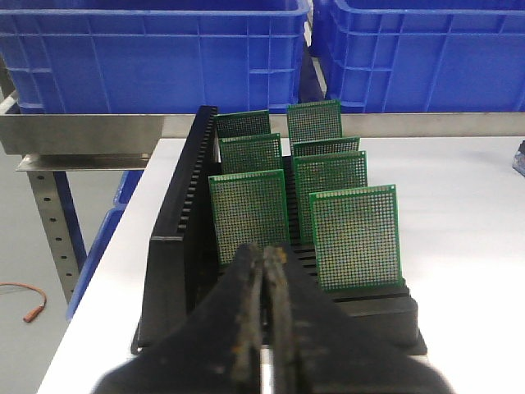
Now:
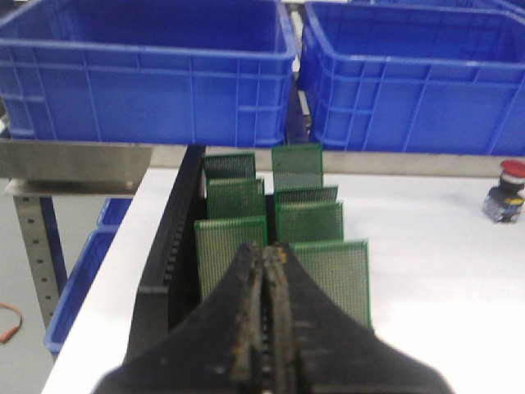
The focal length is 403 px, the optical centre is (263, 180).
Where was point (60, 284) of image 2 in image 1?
[80, 262]
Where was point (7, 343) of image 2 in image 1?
[32, 322]
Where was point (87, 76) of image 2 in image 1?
[93, 44]
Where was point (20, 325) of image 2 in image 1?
[45, 305]
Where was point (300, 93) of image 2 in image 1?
[314, 59]
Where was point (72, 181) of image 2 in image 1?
[85, 156]
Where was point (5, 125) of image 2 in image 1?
[14, 101]
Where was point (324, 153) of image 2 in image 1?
[341, 116]
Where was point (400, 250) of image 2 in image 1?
[425, 209]
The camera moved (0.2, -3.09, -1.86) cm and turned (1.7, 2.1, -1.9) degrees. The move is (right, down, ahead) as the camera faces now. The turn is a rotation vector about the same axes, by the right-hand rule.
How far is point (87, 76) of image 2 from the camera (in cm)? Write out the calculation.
Same point in image 1: (93, 44)
Lens distortion: small
Without the rotation = (93, 44) rotated by (-1.7, -2.1, 1.9) degrees = (82, 49)
Parallax in y = 49 - 76 = -27 px
Pixels from centre = 49 - 180 = -131 px
Depth = (focal length · move down - pixels from centre · move ahead) / parallax = (403 · (-3.09) - (-131) · (-1.86)) / (-27) = (-1245.27 - 243.66) / (-27) = -1488.93 / (-27) = 55.1 cm
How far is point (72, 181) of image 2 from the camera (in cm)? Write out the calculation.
Same point in image 1: (85, 156)
Lens distortion: small
Without the rotation = (85, 156) rotated by (-1.7, -2.1, 1.9) degrees = (68, 161)
Parallax in y = 161 - 181 = -20 px
Pixels from centre = 161 - 180 = -19 px
Depth = (focal length · move down - pixels from centre · move ahead) / parallax = (403 · (-3.09) - (-19) · (-1.86)) / (-20) = (-1245.27 - 35.34) / (-20) = -1280.61 / (-20) = 64.0 cm
